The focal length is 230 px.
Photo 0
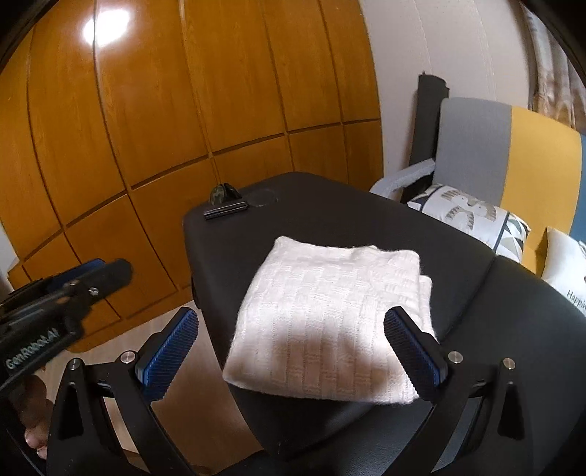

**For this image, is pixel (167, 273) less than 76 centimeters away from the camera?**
No.

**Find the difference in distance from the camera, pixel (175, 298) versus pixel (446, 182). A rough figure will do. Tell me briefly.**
Estimated 32 centimeters.

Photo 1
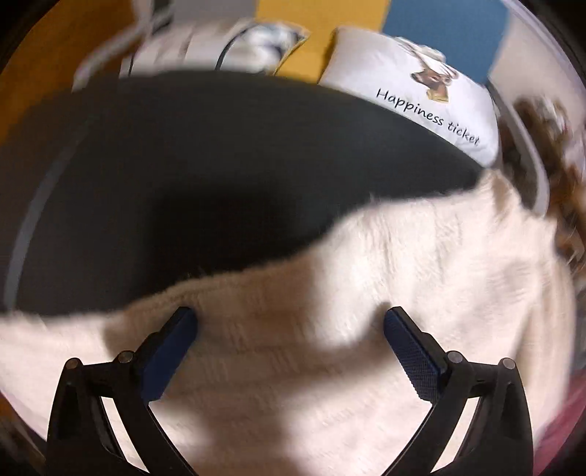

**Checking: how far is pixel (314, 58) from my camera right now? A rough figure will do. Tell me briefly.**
Looks like 51 centimeters.

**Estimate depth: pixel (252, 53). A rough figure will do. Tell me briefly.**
Somewhere near 40 centimeters.

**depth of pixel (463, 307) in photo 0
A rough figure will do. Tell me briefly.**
About 29 centimeters.

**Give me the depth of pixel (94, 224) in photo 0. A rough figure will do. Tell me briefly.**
I'd estimate 75 centimeters.

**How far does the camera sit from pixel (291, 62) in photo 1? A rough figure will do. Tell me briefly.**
It's 50 centimeters away.

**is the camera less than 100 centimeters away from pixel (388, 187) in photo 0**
Yes.

